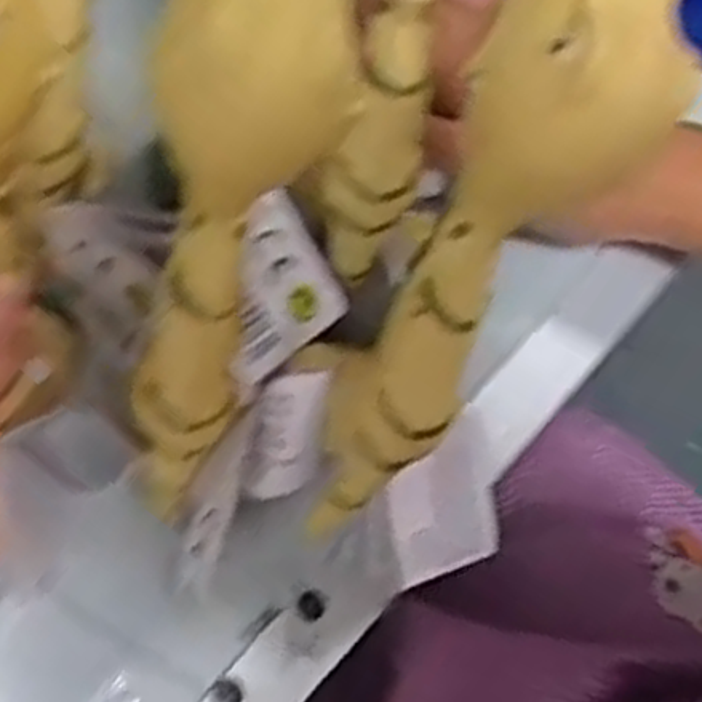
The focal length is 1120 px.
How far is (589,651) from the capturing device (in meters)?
0.463

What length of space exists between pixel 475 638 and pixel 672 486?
13.1cm

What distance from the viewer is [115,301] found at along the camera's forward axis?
358 mm

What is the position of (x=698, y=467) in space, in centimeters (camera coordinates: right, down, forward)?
(34.1, 11.5, 120.0)

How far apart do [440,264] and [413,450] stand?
0.176 ft

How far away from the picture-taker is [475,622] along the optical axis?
0.473 meters

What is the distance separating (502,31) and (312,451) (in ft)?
0.477

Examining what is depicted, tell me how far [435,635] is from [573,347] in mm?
129

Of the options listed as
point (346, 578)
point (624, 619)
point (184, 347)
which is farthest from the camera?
point (624, 619)

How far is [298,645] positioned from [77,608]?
0.075 metres

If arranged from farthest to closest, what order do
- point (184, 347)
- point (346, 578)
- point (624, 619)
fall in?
point (624, 619), point (346, 578), point (184, 347)

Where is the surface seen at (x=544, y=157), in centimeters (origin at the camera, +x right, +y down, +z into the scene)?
(4.6, -4.7, 28.0)

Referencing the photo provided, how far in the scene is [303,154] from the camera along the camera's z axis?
0.268 metres

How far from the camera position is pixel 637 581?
19.29 inches

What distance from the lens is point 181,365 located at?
0.311 m

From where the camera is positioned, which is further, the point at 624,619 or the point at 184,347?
the point at 624,619

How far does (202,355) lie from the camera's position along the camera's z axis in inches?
12.27

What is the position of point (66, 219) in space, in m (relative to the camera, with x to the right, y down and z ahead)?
(-0.092, -0.042, 0.352)

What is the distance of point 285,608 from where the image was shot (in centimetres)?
38.9

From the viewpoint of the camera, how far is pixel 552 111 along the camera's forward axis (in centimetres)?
26.7

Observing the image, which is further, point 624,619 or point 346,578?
point 624,619

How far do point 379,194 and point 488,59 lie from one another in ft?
0.300
